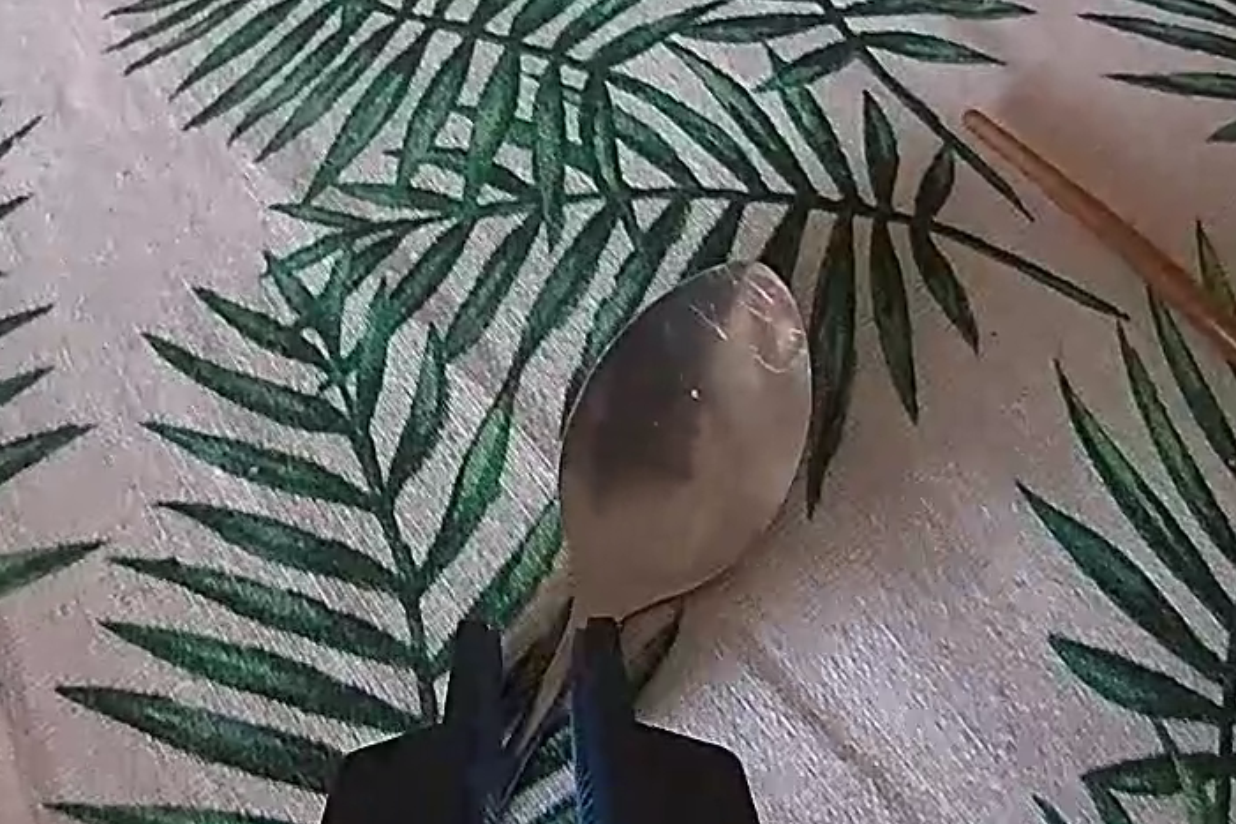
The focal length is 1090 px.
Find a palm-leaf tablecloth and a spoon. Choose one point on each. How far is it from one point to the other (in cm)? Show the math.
Palm-leaf tablecloth: pixel (13, 67), depth ≈ 18.3 cm
Spoon: pixel (681, 447), depth ≈ 13.5 cm
Gap across the image ≈ 13.6 cm
Depth gap = 18.3 - 13.5 = 4.8 cm
Straight-line distance = √(gap across the image² + depth gap²) = √(13.6² + 4.8²) = 14.4 cm
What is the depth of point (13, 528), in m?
0.14
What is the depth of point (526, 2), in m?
0.18
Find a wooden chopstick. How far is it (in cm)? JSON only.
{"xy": [1194, 313], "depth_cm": 15.2}
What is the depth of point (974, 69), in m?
0.17
